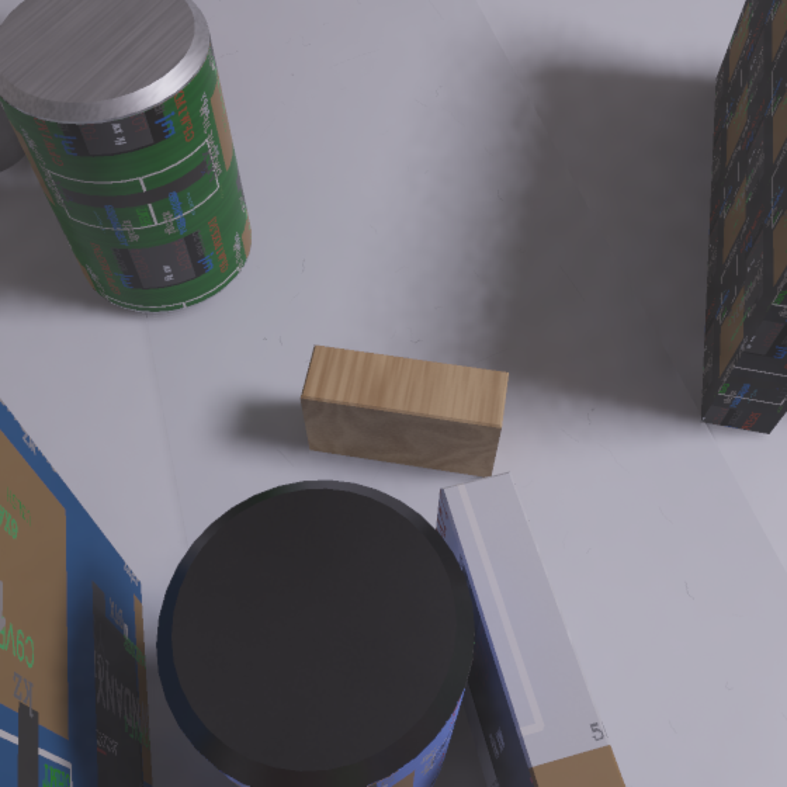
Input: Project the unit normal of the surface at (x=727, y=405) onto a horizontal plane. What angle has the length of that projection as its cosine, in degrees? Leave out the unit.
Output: 0
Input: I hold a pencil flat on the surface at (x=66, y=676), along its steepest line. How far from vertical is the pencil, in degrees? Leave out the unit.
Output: 0
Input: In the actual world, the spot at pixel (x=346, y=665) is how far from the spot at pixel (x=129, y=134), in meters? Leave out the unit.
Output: 0.192
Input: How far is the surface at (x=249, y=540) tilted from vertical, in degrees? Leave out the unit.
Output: 90
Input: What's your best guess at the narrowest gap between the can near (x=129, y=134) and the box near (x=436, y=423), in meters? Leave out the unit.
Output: 0.067
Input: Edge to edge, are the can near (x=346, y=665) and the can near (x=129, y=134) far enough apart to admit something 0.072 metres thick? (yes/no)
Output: Yes.
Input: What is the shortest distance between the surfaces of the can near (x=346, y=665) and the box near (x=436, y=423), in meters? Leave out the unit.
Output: 0.063
